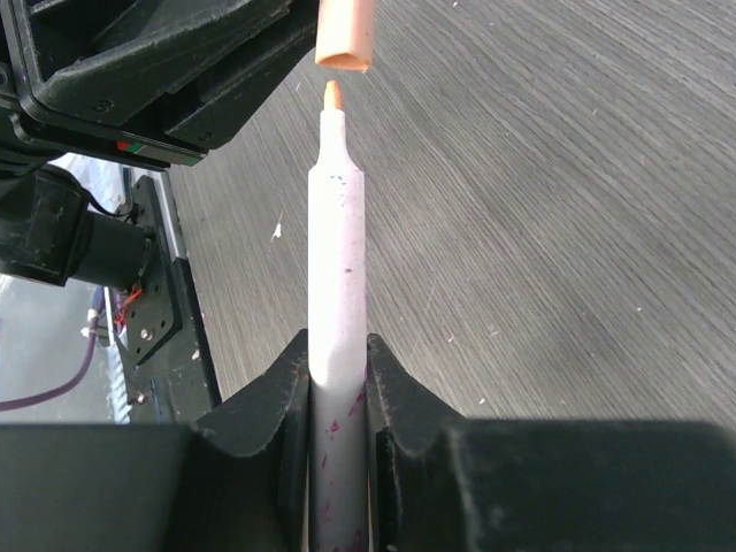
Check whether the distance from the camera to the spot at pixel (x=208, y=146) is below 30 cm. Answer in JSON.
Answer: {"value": true}
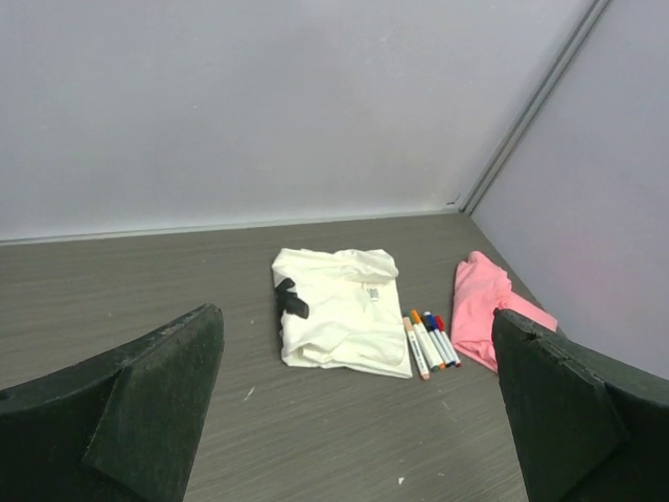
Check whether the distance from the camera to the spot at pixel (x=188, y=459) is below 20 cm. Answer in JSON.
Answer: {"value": true}
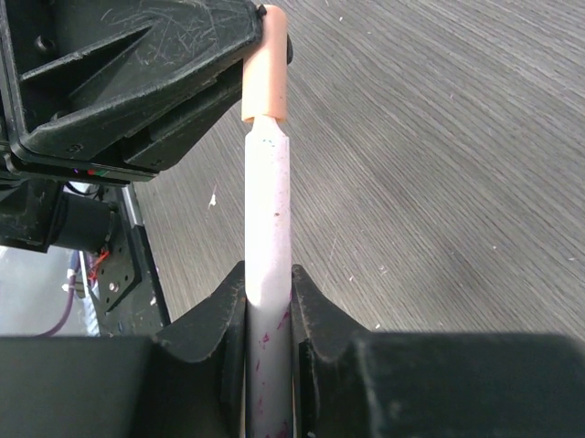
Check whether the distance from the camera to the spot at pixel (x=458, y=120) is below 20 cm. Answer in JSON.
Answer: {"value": false}
